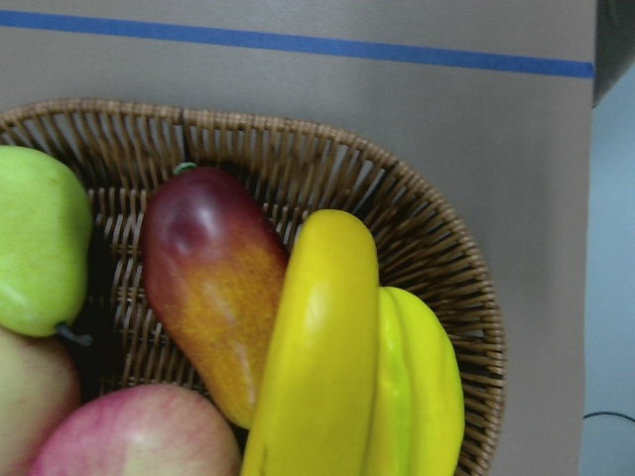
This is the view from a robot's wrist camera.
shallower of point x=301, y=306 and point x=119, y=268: point x=301, y=306
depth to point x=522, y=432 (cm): 24
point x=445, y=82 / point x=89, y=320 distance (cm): 23
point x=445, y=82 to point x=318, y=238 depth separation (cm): 9
